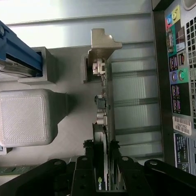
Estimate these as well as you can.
<question>How far from the camera would you say point (2, 90) is (cm)?</question>
<answer>20.8 centimeters</answer>
<question>Checking: how far is point (161, 81) from my camera right now (cm)?</question>
<answer>21.1 centimeters</answer>
<question>From the camera's point of view, is point (130, 168) more than 15 centimeters away? True or false?</question>
<answer>false</answer>
<question>If you stretched a string from the pale metal bracket seen at (100, 44) straight to the thin black card seen at (105, 102), how long would it be (cm)?</question>
<answer>6.2 centimeters</answer>
<question>Is the pale metal bracket seen at (100, 44) farther from the camera than the thin black card seen at (105, 102), or is it the other way around?</question>
<answer>the thin black card</answer>
<question>between point (26, 76) and point (96, 39) which is further from camera</question>
<answer>point (26, 76)</answer>
<question>Is point (6, 163) nearer to the point the photo was taken from than point (37, 51)? True or false?</question>
<answer>false</answer>
